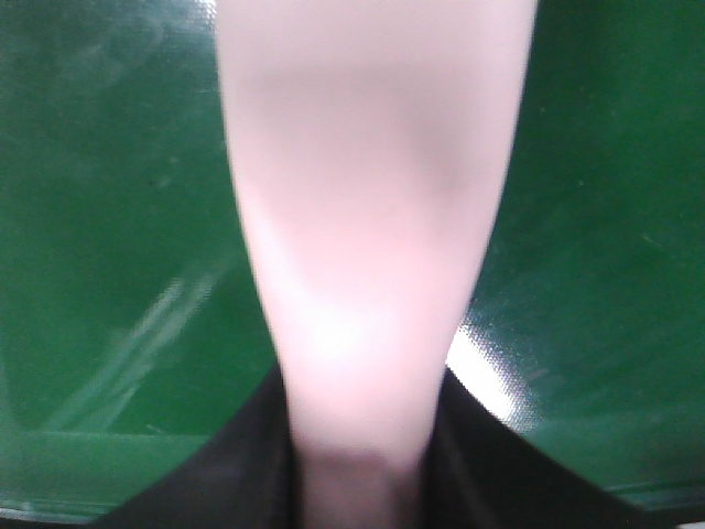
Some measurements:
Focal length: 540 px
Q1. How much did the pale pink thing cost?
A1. I can't tell its price from the photo.

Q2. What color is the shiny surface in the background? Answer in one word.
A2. Green

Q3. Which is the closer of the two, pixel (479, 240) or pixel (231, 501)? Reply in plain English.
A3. Comparing pixel (479, 240) with pixel (231, 501), the nearer to the camera is pixel (231, 501).

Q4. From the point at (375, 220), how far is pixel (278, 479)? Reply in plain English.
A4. The straight-line distance between the point at (375, 220) and pixel (278, 479) is 3.8 centimetres.

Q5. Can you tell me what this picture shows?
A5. A pale pink, smooth object that narrows toward the bottom is seen close up between dark gripper parts, in front of a shiny green surface.

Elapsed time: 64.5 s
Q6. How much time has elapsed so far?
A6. 64.5 seconds

